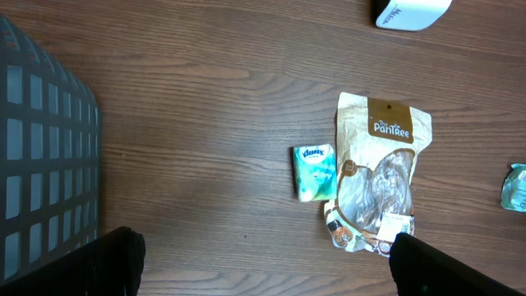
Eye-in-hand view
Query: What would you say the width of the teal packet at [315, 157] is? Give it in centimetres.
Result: 5.4
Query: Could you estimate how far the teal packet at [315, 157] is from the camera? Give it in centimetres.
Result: 36.0
